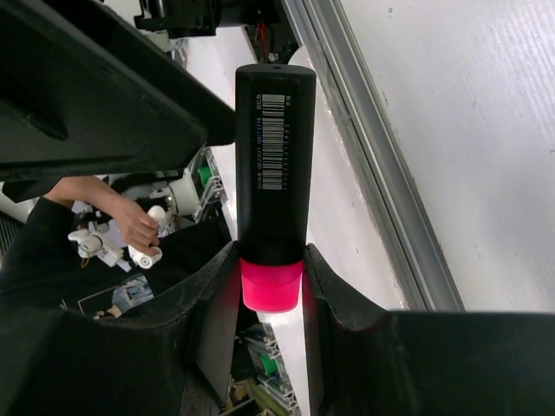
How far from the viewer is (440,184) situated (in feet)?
0.885

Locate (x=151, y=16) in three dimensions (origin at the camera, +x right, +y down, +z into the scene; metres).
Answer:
(-0.140, -0.199, 0.353)

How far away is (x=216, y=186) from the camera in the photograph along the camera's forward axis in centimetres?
85.2

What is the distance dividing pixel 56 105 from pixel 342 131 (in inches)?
11.89

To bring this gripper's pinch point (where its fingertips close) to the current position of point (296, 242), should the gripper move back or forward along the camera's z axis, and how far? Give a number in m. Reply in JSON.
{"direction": "back", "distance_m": 0.020}

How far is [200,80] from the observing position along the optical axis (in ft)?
2.556

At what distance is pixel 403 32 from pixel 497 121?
10.2 cm

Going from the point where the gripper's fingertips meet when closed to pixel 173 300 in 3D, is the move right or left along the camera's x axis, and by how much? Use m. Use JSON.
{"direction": "left", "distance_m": 0.022}

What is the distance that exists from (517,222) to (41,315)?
10.20 inches

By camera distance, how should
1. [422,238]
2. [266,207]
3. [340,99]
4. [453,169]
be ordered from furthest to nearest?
[340,99] → [422,238] → [453,169] → [266,207]

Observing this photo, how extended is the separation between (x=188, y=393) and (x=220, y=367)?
1.16 inches

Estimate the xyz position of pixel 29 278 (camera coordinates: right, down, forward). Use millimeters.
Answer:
(-620, 177, 815)

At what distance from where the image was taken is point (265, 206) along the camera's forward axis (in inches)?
4.76

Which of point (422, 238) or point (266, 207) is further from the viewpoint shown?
point (422, 238)

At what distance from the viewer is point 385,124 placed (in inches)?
12.06

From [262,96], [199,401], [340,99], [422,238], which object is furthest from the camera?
[340,99]

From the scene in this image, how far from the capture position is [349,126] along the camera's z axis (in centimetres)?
35.3

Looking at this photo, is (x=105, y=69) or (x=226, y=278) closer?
(x=105, y=69)

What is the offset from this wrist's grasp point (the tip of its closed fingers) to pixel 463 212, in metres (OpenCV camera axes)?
(0.141, -0.014, 0.108)

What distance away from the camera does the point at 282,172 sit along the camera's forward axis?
0.113 meters

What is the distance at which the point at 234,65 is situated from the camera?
57.6 centimetres

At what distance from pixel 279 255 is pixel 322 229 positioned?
12.74 inches

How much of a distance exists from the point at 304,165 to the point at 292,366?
711mm

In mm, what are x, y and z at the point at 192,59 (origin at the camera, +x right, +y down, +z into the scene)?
(-219, -344, 796)

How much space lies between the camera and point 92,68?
0.080 m

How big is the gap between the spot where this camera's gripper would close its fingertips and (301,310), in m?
0.482
